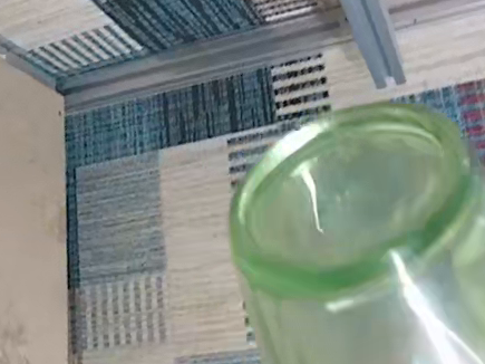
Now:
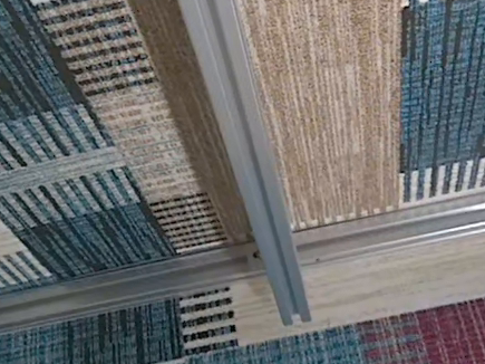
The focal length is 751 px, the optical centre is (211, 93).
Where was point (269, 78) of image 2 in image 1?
out of view
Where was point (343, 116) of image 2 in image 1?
out of view
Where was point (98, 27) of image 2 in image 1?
out of view
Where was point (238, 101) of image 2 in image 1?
out of view
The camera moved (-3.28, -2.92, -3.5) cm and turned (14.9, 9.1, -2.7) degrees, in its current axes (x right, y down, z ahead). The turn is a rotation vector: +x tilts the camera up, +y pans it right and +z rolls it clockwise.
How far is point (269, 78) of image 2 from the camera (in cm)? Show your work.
Same point in image 1: out of view, so can't triangulate
Estimated depth ≈ 58.8 cm
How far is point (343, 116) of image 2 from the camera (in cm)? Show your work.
Same point in image 1: out of view, so can't triangulate
Estimated depth ≈ 64.3 cm
